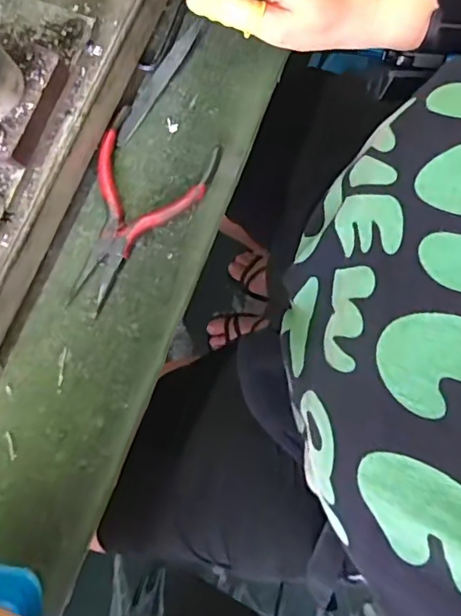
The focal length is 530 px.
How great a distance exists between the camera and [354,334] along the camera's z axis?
10.33 inches

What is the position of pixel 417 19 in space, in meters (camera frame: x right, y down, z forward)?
(0.122, -0.186, 0.314)

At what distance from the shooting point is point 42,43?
267 mm

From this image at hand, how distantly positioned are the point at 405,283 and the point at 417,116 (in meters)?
0.085

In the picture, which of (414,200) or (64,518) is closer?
(414,200)

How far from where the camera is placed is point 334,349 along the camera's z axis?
0.900 ft

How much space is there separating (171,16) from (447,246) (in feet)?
0.773

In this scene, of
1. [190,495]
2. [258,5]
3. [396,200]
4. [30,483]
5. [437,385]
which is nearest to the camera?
[437,385]

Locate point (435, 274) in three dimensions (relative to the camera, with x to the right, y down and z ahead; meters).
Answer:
(0.088, -0.016, 0.231)

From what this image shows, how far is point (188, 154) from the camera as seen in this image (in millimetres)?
330

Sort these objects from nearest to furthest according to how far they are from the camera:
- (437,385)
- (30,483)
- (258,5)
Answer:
(437,385) → (258,5) → (30,483)

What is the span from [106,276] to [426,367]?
0.614 ft

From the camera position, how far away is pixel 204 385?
0.592m

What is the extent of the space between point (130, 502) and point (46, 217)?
32.9cm

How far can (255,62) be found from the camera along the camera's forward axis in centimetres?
32.6

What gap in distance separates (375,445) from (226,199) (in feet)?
0.547

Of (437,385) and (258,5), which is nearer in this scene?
(437,385)

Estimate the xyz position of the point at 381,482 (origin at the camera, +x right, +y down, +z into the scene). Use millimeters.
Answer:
(62, 68, 237)

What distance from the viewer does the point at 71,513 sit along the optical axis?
0.338 m

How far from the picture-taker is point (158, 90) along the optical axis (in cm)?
32.2

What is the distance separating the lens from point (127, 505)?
1.745 feet

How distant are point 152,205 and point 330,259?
114 millimetres
